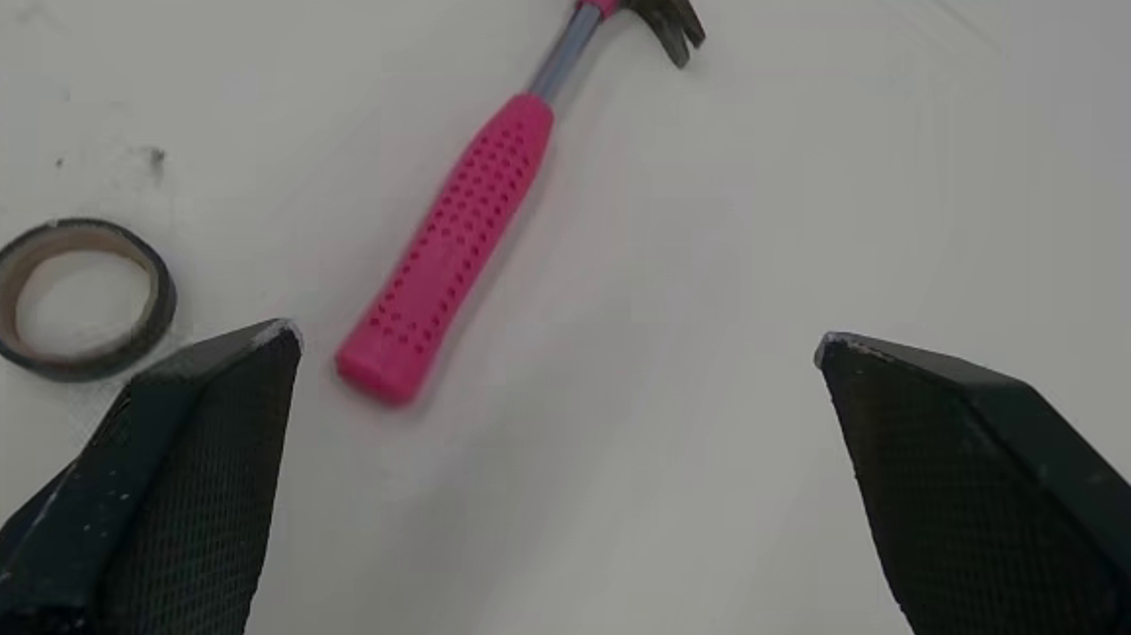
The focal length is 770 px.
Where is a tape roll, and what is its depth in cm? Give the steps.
Location: (61, 237)
Edges: (13, 362), (138, 237)
Size in pixels = sqrt((138 - 13)^2 + (362 - 237)^2) = 177 px
Physical size: about 4.0 cm
Depth = focal length * physical size / size in pixels = 770 * 4.0 / 177 = 17.4 cm
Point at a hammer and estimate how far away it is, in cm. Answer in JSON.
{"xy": [385, 358], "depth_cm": 19.4}
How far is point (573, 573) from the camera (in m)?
0.197
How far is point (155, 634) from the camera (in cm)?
6.1
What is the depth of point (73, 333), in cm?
19.1
